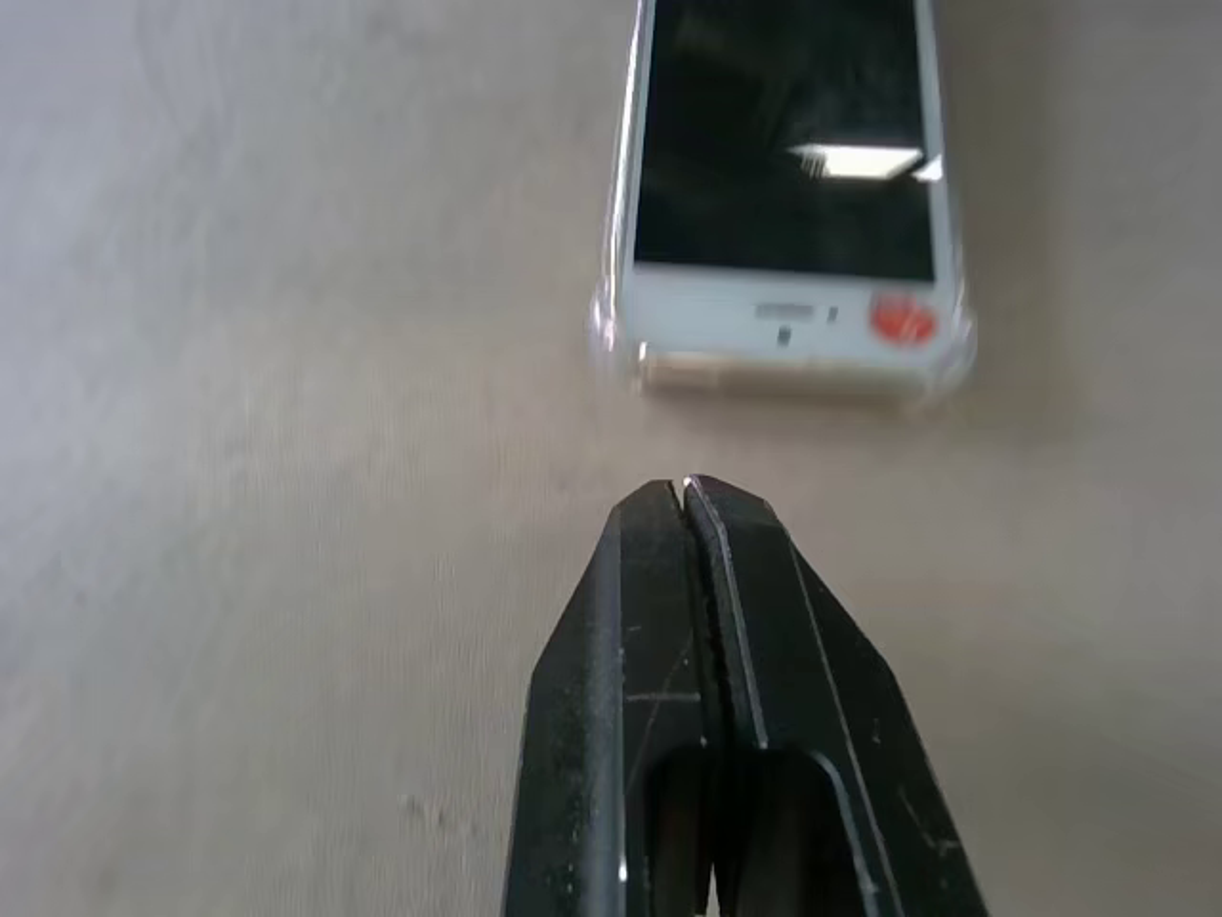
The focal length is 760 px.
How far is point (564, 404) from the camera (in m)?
0.128
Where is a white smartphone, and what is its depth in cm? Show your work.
Pixel: (787, 234)
Edges: (619, 195), (951, 195)
Size in pixels = 951 - 619 = 332 px
Actual size: about 5.7 cm
Depth = focal length * actual size / size in pixels = 760 * 5.7 / 332 = 13.0 cm
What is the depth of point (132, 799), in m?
0.110
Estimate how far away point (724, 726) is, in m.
0.058
